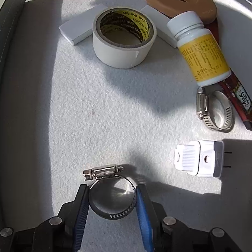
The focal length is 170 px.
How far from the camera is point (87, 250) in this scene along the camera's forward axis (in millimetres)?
110

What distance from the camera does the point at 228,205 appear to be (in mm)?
135

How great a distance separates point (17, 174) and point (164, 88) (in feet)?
0.462

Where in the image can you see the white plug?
[200, 158]

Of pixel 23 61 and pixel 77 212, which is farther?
pixel 23 61

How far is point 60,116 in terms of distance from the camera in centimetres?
12.1

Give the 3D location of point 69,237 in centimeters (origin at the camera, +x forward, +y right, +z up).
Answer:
(6.0, -2.5, -5.0)

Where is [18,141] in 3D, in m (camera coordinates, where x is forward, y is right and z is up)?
(0.113, -0.085, -0.010)

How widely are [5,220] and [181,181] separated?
16.1cm

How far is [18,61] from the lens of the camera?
120 millimetres

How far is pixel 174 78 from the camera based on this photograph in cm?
14.0

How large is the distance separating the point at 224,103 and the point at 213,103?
0.047ft

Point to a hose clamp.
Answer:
(112, 198)

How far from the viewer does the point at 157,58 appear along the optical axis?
140 mm

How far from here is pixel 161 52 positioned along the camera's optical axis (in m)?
0.142

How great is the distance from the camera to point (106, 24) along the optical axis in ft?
0.400

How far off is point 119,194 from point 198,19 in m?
0.155

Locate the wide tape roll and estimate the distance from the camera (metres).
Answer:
[123, 36], 0.138 metres

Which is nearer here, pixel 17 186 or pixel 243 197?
pixel 17 186

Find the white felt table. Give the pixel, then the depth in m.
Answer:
(61, 125), 0.120 m

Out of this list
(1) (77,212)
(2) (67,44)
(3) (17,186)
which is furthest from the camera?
(2) (67,44)
